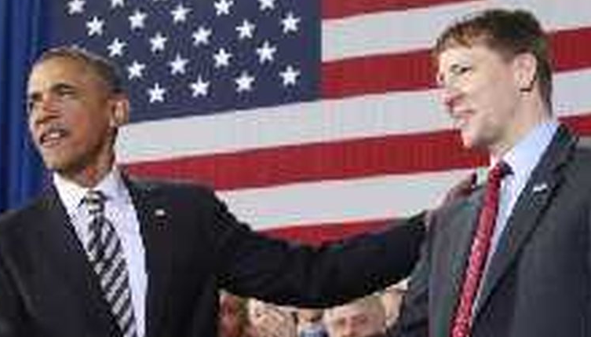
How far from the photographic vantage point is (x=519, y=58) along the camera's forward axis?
6.86 feet

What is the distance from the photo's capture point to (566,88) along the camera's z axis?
5.14 meters

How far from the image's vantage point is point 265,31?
589cm

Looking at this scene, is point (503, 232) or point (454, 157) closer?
point (503, 232)

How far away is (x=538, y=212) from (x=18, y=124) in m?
4.66

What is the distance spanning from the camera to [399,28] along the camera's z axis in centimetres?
557

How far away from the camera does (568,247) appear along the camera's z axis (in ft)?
6.33

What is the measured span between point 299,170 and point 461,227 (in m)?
3.56

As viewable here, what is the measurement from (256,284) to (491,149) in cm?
75

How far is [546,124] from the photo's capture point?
6.87 ft

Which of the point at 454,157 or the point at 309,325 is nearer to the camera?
the point at 309,325

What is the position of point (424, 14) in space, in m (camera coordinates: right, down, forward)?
(0.48, -0.57, 5.53)

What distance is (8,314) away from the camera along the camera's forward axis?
2.50 meters

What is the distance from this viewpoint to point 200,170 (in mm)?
5936

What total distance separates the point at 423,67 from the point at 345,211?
0.62 metres

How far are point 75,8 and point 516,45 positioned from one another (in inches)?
177

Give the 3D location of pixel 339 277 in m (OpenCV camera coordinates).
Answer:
(0.08, 0.20, 2.74)

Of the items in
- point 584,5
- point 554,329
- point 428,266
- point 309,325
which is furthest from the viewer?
point 584,5

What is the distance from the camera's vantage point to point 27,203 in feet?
8.77

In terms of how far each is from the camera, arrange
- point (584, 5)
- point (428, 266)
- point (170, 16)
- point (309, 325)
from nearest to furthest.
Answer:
point (428, 266), point (309, 325), point (584, 5), point (170, 16)

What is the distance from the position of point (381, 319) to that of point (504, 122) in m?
2.00

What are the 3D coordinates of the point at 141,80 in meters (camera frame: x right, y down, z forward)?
(-0.63, -0.36, 6.12)

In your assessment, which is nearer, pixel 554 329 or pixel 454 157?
pixel 554 329
